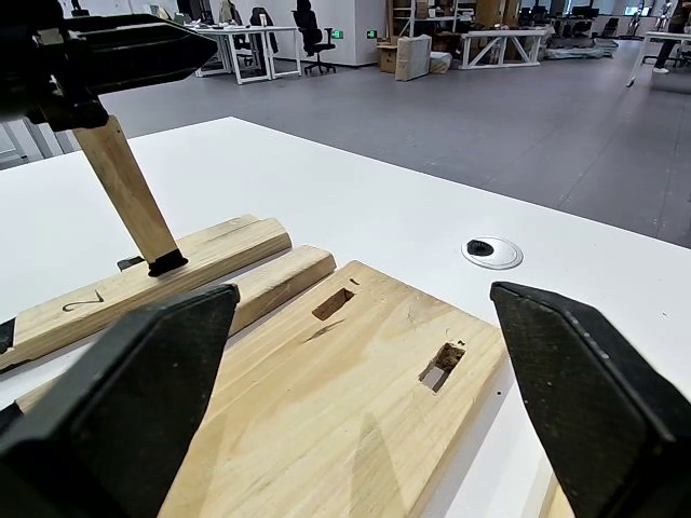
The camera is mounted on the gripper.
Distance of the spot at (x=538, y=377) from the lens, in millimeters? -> 74
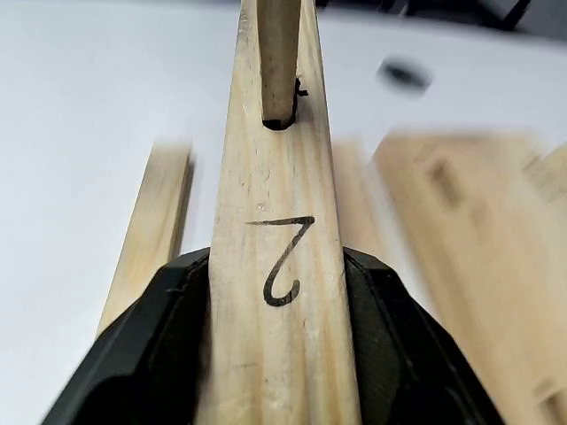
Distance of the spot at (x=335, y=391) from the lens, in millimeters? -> 66
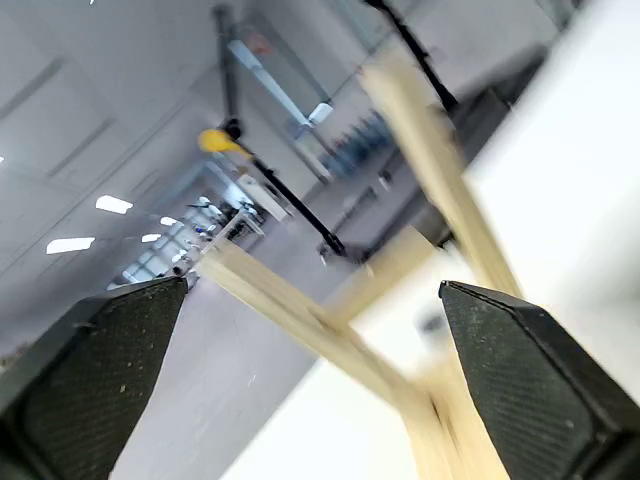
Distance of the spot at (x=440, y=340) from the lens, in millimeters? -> 319
